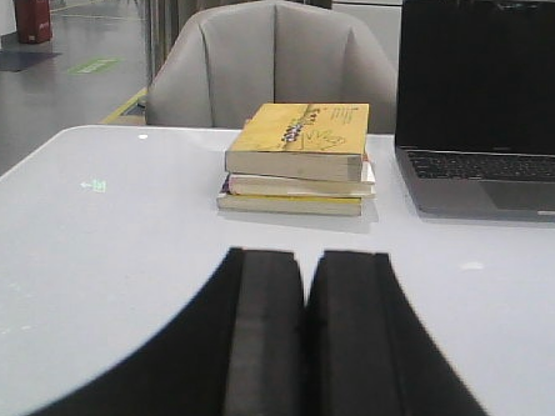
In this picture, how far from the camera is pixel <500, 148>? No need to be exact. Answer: approx. 828 mm
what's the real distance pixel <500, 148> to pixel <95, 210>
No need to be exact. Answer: approx. 532 mm
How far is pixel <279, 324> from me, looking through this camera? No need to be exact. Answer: approx. 93 mm
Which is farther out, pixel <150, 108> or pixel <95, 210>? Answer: pixel <150, 108>
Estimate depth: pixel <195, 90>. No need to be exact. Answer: approx. 1128 mm
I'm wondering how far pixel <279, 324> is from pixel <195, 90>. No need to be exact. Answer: approx. 1072 mm
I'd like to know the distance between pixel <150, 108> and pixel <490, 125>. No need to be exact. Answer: approx. 577 mm
